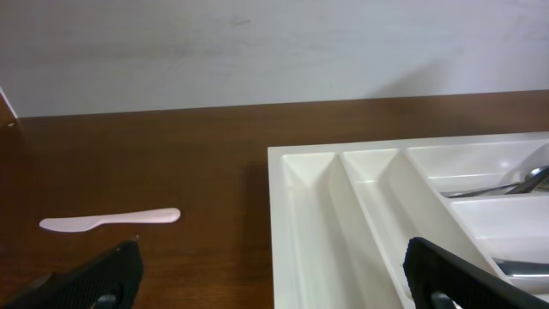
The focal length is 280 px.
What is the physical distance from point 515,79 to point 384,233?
1.867ft

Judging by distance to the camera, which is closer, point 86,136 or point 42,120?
point 86,136

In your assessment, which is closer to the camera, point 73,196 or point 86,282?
point 86,282

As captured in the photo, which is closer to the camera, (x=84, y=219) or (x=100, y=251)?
(x=100, y=251)

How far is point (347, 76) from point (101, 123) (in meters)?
0.525

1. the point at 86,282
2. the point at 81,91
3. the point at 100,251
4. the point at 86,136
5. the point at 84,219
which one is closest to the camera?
the point at 86,282

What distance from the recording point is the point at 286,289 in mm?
207

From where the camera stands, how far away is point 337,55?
572mm

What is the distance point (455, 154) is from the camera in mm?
371

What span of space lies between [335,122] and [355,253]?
0.294 metres

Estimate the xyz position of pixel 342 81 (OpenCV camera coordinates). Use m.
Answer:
(0.144, -0.158, 0.601)

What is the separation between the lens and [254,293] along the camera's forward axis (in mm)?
257

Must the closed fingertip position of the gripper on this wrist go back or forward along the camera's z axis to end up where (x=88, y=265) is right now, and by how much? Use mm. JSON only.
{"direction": "back", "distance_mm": 23}

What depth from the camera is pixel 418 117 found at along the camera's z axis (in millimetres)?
538

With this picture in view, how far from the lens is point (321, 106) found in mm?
594

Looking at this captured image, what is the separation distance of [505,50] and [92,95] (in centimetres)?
88.1

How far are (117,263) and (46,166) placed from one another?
0.491 metres

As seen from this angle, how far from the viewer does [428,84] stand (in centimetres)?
61.0

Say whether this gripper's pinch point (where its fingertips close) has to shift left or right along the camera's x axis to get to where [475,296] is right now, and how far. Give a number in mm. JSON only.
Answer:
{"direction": "right", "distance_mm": 47}

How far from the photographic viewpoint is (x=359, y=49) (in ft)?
1.861

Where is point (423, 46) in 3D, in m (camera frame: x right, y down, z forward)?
(0.303, -0.223, 0.568)

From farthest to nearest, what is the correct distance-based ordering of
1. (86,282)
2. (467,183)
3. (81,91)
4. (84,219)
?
(81,91)
(467,183)
(84,219)
(86,282)

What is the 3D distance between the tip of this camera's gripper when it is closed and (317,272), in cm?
20.9

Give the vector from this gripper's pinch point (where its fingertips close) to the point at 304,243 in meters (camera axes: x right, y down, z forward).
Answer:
(0.032, 0.065, 0.217)

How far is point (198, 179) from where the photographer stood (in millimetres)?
403

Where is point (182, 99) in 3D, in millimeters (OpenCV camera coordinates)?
(-204, -120, 605)

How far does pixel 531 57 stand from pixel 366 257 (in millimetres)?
630
